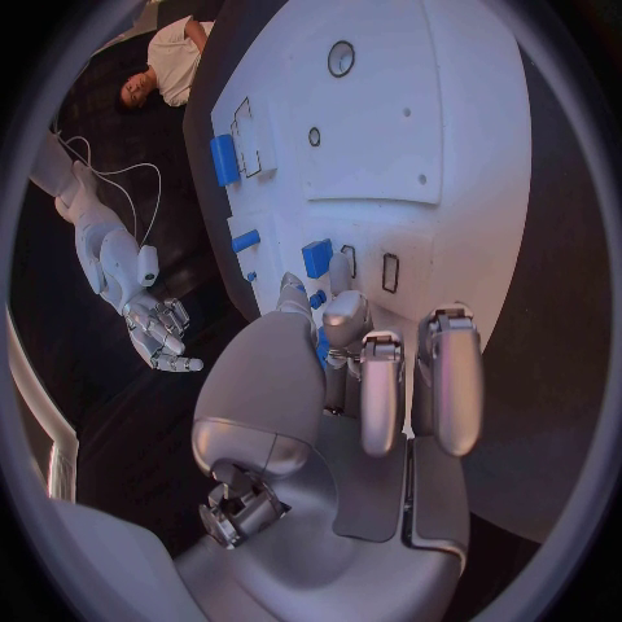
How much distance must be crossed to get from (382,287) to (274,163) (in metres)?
0.147

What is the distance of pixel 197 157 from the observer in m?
0.344

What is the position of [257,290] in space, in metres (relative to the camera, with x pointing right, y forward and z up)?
(-0.120, 0.354, 0.035)

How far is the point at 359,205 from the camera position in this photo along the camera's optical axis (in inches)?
4.78

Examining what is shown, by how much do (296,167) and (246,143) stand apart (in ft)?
0.233

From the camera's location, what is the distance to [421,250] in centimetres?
9.8

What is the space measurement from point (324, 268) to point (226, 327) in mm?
977

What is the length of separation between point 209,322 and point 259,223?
3.129ft

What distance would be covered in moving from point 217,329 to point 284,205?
37.26 inches

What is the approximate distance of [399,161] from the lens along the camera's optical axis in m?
0.081

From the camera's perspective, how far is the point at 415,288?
11.2cm

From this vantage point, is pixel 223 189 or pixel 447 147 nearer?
pixel 447 147

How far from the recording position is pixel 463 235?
0.078m

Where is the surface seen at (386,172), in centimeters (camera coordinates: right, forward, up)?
(4.4, 9.0, 6.8)

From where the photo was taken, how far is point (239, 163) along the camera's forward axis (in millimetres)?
199

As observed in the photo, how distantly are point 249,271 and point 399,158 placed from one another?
0.285 metres

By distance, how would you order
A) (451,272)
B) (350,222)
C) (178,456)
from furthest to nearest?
(178,456) → (350,222) → (451,272)

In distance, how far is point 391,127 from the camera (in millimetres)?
74

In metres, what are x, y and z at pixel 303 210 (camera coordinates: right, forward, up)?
(-0.011, 0.164, 0.081)

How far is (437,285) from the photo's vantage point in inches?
4.04

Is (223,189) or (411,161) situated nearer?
(411,161)

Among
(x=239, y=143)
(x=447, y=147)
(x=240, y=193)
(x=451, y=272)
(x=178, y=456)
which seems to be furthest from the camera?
(x=178, y=456)

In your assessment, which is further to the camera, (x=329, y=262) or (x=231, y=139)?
(x=231, y=139)
